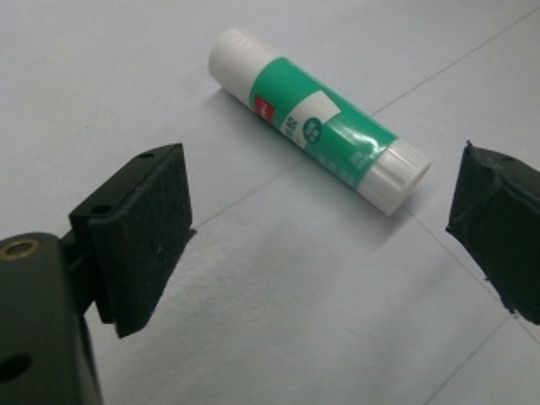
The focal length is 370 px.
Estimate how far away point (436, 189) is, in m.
0.146
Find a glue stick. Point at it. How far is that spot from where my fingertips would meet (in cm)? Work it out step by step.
Where the fingertips would meet: pixel (313, 186), depth ≈ 10.8 cm
Glue stick: pixel (319, 120), depth ≈ 13.1 cm
Ahead = object depth − fingertip depth = 13.1 − 10.8 = 2.3 cm
Right of the fingertips ≈ 0.3 cm
Down from the fingertips ≈ -2.5 cm
Distance = √(ahead² + right² + down²) = √(2.3² + 0.3² + (-2.5)²) = 3.4 cm
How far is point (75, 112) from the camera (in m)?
0.158
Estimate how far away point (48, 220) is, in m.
0.136
